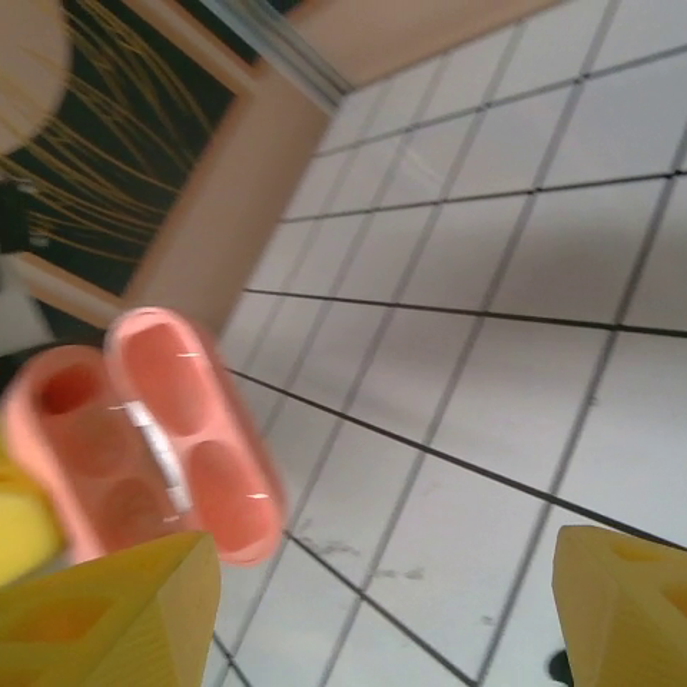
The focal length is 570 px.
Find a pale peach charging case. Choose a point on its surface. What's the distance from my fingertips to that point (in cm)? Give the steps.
Where the fingertips would meet: pixel (385, 558), depth ≈ 9.3 cm
Pale peach charging case: pixel (120, 497), depth ≈ 11.9 cm
Ahead = object depth - fingertip depth = 11.9 - 9.3 = 2.6 cm
Right of the fingertips ≈ -5.5 cm
Down from the fingertips ≈ -0.3 cm
Distance = sqrt(ahead^2 + right^2 + down^2) = sqrt(2.6^2 + (-5.5)^2 + (-0.3)^2) = 6.1 cm
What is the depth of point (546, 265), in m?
0.37
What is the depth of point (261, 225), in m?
0.78
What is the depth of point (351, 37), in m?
0.71
